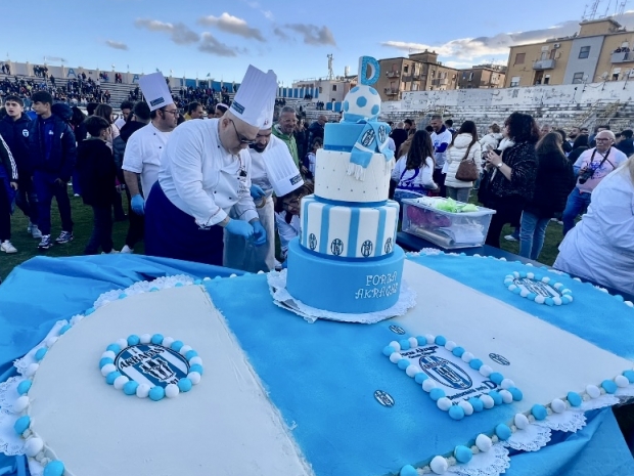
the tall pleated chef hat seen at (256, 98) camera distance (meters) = 2.04
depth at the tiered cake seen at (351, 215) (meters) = 1.51
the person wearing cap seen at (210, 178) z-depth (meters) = 2.15
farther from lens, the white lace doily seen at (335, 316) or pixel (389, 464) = white lace doily seen at (335, 316)
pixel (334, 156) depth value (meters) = 1.53
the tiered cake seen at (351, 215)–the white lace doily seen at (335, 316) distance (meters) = 0.33
